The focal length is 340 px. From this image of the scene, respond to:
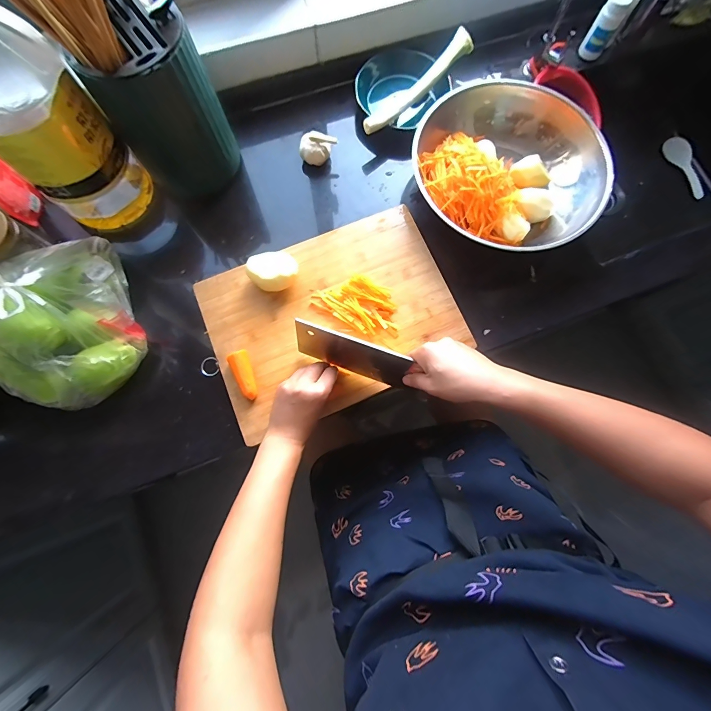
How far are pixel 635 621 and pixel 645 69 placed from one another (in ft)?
4.064

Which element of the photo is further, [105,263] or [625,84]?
[625,84]

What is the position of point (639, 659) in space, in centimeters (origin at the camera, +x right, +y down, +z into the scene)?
(16.0, 17.1, 19.3)

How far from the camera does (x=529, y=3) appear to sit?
2.038 feet

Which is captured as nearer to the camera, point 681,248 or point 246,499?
point 246,499

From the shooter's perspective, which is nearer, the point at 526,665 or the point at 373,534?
the point at 526,665

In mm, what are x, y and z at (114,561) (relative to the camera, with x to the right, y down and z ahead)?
(-597, 510, 848)

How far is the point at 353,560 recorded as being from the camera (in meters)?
0.428

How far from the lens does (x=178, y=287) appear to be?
2.661 feet

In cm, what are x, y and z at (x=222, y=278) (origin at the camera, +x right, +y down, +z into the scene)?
(-20.9, -12.1, 53.8)

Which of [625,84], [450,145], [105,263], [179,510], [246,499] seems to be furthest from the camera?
[179,510]

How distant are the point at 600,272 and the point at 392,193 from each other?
379 millimetres

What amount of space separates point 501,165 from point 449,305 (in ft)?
0.779

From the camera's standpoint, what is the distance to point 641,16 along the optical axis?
65.6 cm

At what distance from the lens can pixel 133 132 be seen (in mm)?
505

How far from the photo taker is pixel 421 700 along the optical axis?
0.714 feet

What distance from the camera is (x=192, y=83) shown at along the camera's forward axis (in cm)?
44.6

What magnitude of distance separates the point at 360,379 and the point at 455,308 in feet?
0.615

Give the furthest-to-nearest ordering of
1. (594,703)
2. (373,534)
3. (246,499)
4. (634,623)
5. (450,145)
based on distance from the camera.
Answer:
1. (450,145)
2. (373,534)
3. (246,499)
4. (634,623)
5. (594,703)

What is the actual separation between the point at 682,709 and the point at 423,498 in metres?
0.286

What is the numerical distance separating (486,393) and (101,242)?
1.964 ft

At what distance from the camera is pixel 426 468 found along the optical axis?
541 mm

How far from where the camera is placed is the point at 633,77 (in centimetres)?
89.6
